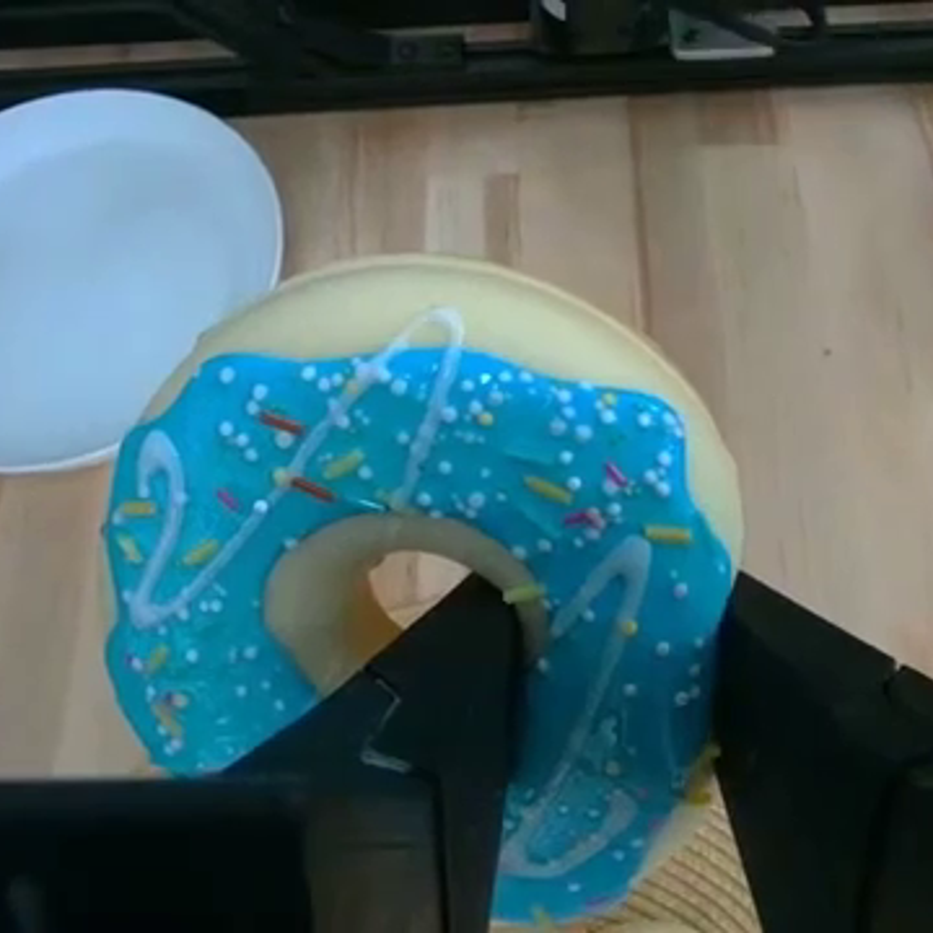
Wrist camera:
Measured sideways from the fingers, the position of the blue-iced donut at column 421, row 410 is 22 millimeters to the left.
